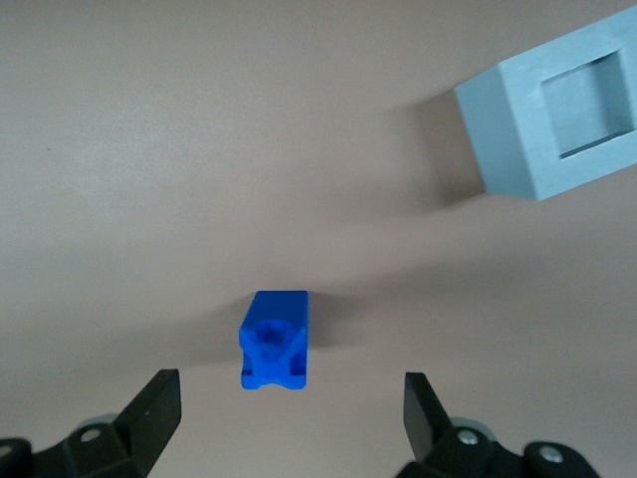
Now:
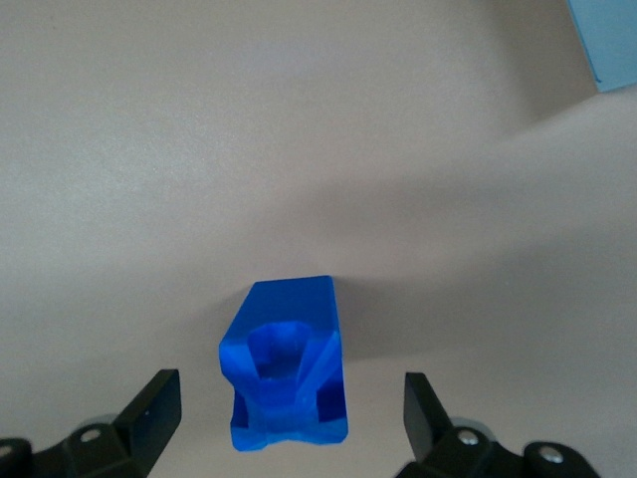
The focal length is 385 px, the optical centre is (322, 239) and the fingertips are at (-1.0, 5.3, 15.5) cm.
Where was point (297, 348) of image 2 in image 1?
[281, 335]
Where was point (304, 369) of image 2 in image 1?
[284, 347]
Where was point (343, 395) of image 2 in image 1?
[305, 364]
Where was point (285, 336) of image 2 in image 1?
[275, 328]
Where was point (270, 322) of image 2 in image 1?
[267, 319]
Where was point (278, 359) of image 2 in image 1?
[270, 341]
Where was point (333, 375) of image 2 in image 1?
[299, 352]
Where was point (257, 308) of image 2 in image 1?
[260, 308]
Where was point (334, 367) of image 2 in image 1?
[300, 348]
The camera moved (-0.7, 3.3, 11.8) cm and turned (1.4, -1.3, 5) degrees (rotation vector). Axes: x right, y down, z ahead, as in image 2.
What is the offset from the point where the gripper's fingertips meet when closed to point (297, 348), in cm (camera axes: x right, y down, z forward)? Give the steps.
Match in image 1: (281, 335)
Lens distortion: small
Without the rotation = (281, 335) rotated by (-1.4, 1.3, -5) degrees = (299, 348)
Shift in x = 299 - 297 = 2 px, too small to triangulate
Depth by eye: about 14.4 cm
Right of the camera = (x - centre x) * depth / focal length = (297 - 322) * 14.4 / 385 = -0.9 cm
Down from the camera = (y - centre y) * depth / focal length = (348 - 239) * 14.4 / 385 = 4.1 cm
From the fingertips = (right, down, depth) - fingertips = (-0.9, 4.1, 14.4) - (-1.0, 5.3, 15.5) = (0.1, -1.2, -1.1) cm
If I closed now, would that point be between the fingertips? maybe
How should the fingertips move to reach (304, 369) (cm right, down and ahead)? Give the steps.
Match in image 1: (284, 347)
Lens distortion: small, but the shift is too small to rely on once the turn is undone
Depth by eye: about 13.3 cm
Right of the camera = (x - centre x) * depth / focal length = (304 - 322) * 13.3 / 385 = -0.6 cm
Down from the camera = (y - centre y) * depth / focal length = (369 - 239) * 13.3 / 385 = 4.5 cm
From the fingertips = (right, down, depth) - fingertips = (-0.6, 4.5, 13.3) - (-1.0, 5.3, 15.5) = (0.4, -0.8, -2.2) cm
If I closed now, would that point be between the fingertips? maybe
